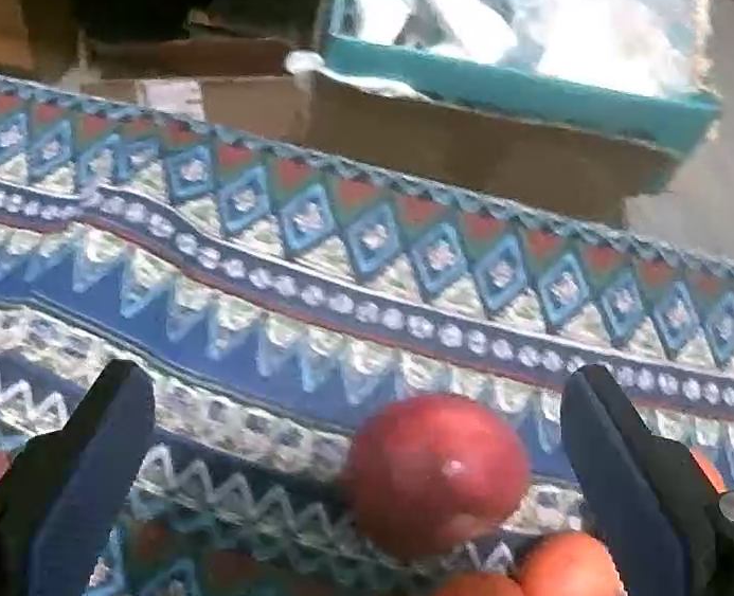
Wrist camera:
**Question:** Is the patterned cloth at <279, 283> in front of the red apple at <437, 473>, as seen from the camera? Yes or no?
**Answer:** No.

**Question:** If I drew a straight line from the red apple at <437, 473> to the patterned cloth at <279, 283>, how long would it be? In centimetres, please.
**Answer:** Best guess: 13.9 cm.

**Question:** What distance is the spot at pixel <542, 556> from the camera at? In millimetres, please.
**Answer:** I'd estimate 255 mm.

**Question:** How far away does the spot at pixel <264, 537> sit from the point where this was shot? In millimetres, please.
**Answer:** Around 273 mm.

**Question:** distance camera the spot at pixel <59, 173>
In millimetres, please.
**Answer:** I'd say 350 mm.

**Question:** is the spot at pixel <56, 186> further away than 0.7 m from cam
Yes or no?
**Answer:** No.

